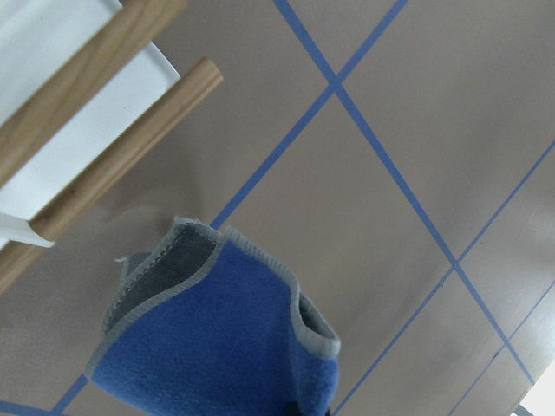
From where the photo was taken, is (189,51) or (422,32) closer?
(189,51)

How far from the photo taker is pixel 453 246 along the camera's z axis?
589 millimetres

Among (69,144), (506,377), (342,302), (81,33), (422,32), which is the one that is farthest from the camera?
(506,377)

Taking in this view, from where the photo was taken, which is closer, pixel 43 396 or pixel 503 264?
pixel 43 396

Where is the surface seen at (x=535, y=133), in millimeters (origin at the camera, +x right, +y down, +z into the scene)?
(373, -112, 582)

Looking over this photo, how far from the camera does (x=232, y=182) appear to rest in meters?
0.362

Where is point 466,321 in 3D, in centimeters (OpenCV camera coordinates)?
(33.1, 19.5, 70.9)

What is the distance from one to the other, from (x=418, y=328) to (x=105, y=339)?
1.790ft

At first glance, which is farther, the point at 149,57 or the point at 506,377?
the point at 506,377

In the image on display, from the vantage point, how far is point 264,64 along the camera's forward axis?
1.091 feet

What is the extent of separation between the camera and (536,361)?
1.005m

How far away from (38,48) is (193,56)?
0.334ft

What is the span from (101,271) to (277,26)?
246mm

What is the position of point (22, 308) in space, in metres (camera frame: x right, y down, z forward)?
(-0.197, 0.076, 0.310)

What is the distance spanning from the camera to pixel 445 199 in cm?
53.5

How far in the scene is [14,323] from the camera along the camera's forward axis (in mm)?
311

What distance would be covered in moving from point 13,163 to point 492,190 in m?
0.593

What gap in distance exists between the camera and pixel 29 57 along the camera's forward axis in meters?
0.249

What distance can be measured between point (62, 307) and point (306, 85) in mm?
278

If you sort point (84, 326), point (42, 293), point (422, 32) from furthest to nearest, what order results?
1. point (422, 32)
2. point (84, 326)
3. point (42, 293)

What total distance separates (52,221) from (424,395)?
2.461ft

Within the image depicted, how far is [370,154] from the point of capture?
0.434 m

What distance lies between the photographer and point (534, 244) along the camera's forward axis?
28.62 inches
